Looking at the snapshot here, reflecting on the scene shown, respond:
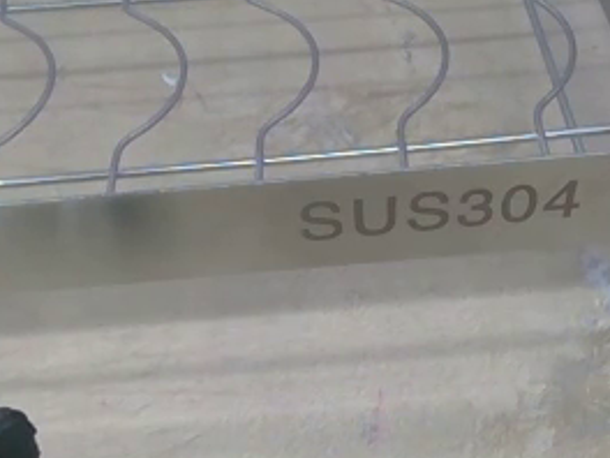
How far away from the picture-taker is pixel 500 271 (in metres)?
0.303

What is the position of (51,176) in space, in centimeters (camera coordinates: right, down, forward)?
(-8.4, -1.7, 34.1)

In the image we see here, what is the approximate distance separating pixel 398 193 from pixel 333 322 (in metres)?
0.074

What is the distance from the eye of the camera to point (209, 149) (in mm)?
346

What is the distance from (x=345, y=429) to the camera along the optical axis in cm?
26.7

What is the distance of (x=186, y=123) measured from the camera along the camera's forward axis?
35.7cm

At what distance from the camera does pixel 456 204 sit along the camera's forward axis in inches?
9.15

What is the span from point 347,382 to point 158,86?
0.147 meters

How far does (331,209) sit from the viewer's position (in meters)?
0.230

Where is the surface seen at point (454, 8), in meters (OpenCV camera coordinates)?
(0.058, -0.085, 0.396)

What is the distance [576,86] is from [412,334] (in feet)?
0.416

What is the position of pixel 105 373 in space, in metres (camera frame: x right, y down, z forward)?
(-0.056, 0.041, 0.284)

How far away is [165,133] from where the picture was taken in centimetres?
35.3

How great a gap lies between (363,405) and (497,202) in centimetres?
7.3

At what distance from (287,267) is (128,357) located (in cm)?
7.2

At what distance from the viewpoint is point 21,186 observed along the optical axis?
0.333 metres

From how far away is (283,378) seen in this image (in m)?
0.280
